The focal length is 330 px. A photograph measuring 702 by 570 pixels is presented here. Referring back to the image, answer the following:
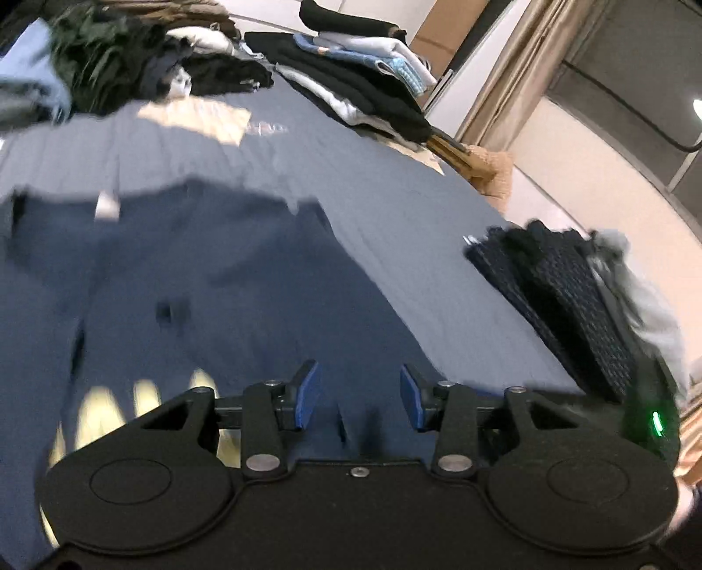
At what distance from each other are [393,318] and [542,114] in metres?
1.434

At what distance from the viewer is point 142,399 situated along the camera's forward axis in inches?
5.77

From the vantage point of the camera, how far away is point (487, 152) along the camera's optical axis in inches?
50.63

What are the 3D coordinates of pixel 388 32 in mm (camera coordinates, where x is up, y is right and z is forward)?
(615, 70, 606)

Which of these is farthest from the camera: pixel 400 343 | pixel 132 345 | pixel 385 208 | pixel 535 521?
pixel 385 208

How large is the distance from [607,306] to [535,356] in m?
0.143

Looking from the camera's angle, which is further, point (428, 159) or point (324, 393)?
point (428, 159)

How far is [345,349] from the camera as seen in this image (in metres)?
0.236

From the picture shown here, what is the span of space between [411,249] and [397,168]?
28.6 cm

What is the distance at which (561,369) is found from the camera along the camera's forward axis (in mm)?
376

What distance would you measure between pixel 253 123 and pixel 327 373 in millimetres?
475

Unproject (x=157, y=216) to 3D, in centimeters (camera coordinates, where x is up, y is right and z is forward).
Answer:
(6.2, -17.3, 23.7)

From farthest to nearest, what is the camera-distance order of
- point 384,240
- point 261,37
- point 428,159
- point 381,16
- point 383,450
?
point 381,16
point 261,37
point 428,159
point 384,240
point 383,450

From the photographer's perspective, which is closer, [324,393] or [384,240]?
[324,393]

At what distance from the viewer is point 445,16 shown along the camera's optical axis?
1.261 metres

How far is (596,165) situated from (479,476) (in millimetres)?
1476

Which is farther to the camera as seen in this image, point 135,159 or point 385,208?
point 385,208

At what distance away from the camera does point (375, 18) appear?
1286mm

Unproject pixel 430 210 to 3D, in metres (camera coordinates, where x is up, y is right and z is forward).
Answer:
(0.128, 0.116, 0.517)

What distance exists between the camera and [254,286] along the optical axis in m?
0.230

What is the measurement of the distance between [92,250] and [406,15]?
193.8cm

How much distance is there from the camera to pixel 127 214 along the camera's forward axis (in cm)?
22.3

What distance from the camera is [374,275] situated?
1.098 ft
